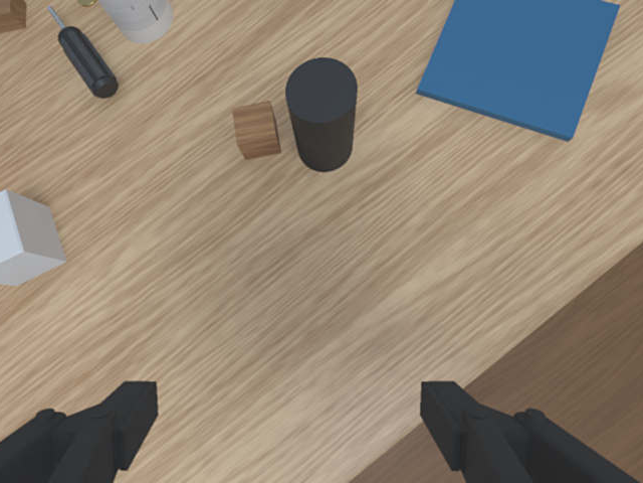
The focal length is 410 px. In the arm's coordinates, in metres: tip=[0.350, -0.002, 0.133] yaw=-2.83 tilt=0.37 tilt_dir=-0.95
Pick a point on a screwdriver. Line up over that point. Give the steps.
Screwdriver: at (85, 59)
Spot straight below the gripper: (313, 361)
Gap right in the image ≈ -0.176 m
Gap up in the image ≈ 0.230 m
Image right, in the arm's axes = (cos(yaw), sin(yaw)) = (cos(-2.83), sin(-2.83)) = (-0.952, -0.307)
Image up, in the arm's axes = (-sin(yaw), cos(yaw)) = (0.307, -0.952)
Move = gap right × image right + gap up × image up = -0.176 × (-0.952, -0.307) + 0.230 × (0.307, -0.952) = (0.238, -0.165) m
Goal = tip + move = (0.350, -0.002) + (0.238, -0.165) = (0.588, -0.167) m
Distance to move = √(0.238² + (-0.165)²) = 0.290 m
Lined up already (within 0.02 m)? 0.290 ≥ 0.02, so no
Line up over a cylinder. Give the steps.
Cylinder: at (323, 112)
Spot straight below the gripper: (313, 361)
Gap right in the image ≈ 0.012 m
Gap up in the image ≈ 0.141 m
Image right, in the arm's axes = (cos(yaw), sin(yaw)) = (cos(-2.83), sin(-2.83)) = (-0.952, -0.307)
Image up, in the arm's axes = (-sin(yaw), cos(yaw)) = (0.307, -0.952)
Move = gap right × image right + gap up × image up = 0.012 × (-0.952, -0.307) + 0.141 × (0.307, -0.952) = (0.032, -0.138) m
Goal = tip + move = (0.350, -0.002) + (0.032, -0.138) = (0.382, -0.140) m
Distance to move = √(0.032² + (-0.138)²) = 0.142 m
Lined up already (within 0.02 m)? 0.142 ≥ 0.02, so no
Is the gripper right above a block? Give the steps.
Block: at (256, 130)
Spot straight below the gripper: (313, 361)
Gap right in the image ≈ -0.036 m
Gap up in the image ≈ 0.156 m
Image right, in the arm's axes = (cos(yaw), sin(yaw)) = (cos(-2.83), sin(-2.83)) = (-0.952, -0.307)
Image up, in the arm's axes = (-sin(yaw), cos(yaw)) = (0.307, -0.952)
Move = gap right × image right + gap up × image up = -0.036 × (-0.952, -0.307) + 0.156 × (0.307, -0.952) = (0.082, -0.137) m
Goal = tip + move = (0.350, -0.002) + (0.082, -0.137) = (0.432, -0.139) m
Distance to move = √(0.082² + (-0.137)²) = 0.160 m
Lined up (within 0.02 m)? 0.160 ≥ 0.02, so no
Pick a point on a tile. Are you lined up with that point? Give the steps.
Tile: at (520, 60)
Spot straight below the gripper: (313, 361)
Gap right in the image ≈ 0.153 m
Gap up in the image ≈ 0.209 m
Image right, in the arm's axes = (cos(yaw), sin(yaw)) = (cos(-2.83), sin(-2.83)) = (-0.952, -0.307)
Image up, in the arm's axes = (-sin(yaw), cos(yaw)) = (0.307, -0.952)
Move = gap right × image right + gap up × image up = 0.153 × (-0.952, -0.307) + 0.209 × (0.307, -0.952) = (-0.081, -0.246) m
Goal = tip + move = (0.350, -0.002) + (-0.081, -0.246) = (0.269, -0.248) m
Distance to move = √((-0.081)² + (-0.246)²) = 0.259 m
Lined up (within 0.02 m)? 0.259 ≥ 0.02, so no
